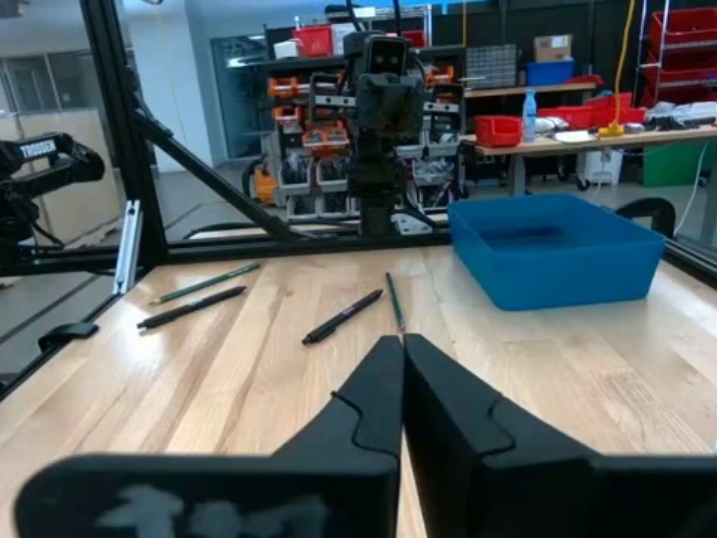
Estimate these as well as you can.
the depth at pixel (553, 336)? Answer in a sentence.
The estimated depth of pixel (553, 336) from the camera is 46.6 cm.
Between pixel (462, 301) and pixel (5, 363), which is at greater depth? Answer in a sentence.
Comparing pixel (462, 301) with pixel (5, 363), the object at greater depth is pixel (5, 363).
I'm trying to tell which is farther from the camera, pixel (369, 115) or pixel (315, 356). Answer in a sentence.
Between pixel (315, 356) and pixel (369, 115), the one that lies farther from the camera is pixel (369, 115).
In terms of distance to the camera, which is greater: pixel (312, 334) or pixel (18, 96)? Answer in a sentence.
Of pixel (312, 334) and pixel (18, 96), the camera is farther from pixel (18, 96).
